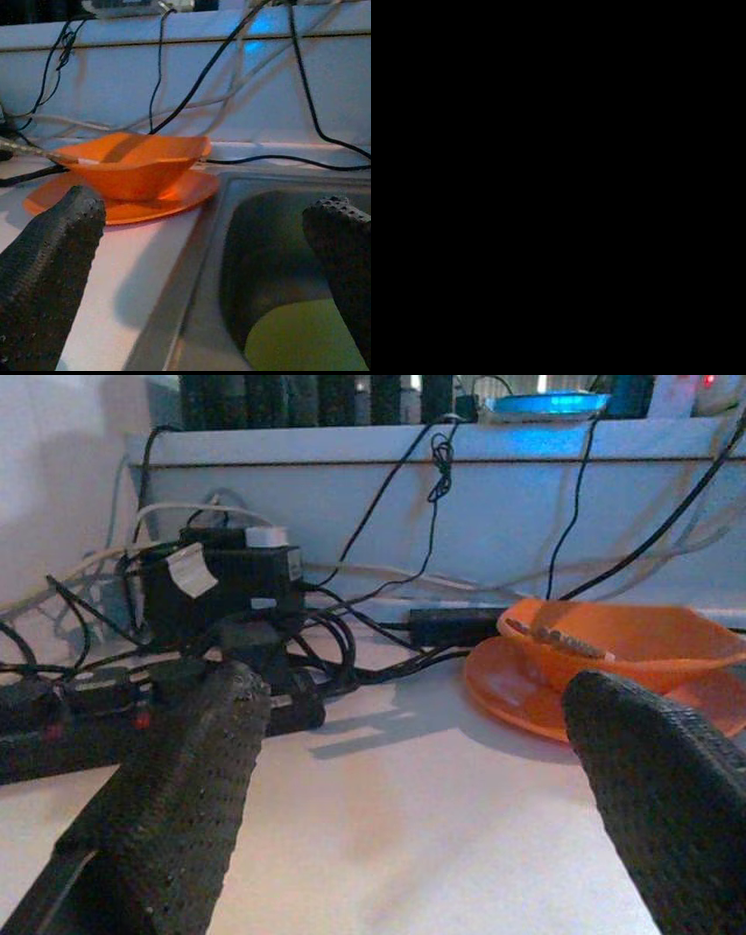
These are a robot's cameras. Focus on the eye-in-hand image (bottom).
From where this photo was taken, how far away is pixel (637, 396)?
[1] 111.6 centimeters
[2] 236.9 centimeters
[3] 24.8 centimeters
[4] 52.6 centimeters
4
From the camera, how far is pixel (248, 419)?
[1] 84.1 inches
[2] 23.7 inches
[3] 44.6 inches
2
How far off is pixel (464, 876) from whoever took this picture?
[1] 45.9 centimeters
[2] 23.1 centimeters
2
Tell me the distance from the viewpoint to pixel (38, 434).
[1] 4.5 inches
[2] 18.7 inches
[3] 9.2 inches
2
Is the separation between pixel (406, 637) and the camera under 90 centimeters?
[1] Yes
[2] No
1
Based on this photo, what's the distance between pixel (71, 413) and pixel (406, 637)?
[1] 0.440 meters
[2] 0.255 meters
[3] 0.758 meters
1
